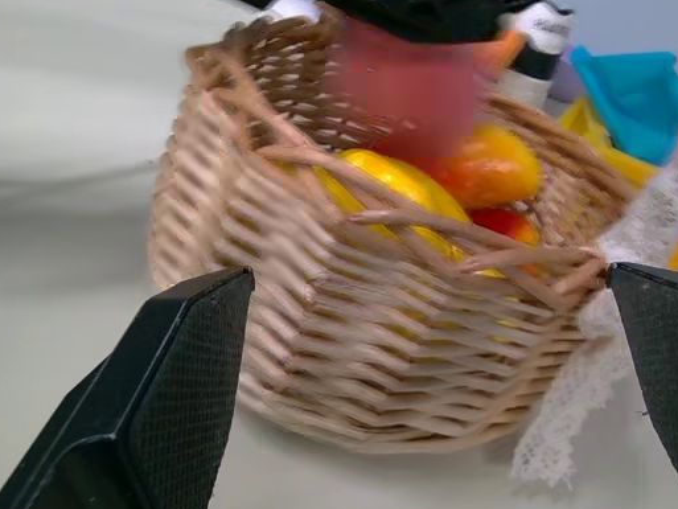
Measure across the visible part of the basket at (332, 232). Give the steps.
Real size ≈ 16.6 cm
Edge pixels: (165, 154), (578, 347)
Size in the image = √((578 − 165)² + (347 − 154)²) = 456 px
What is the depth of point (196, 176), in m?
0.18
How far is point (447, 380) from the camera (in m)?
0.17
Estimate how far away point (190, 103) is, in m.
0.18
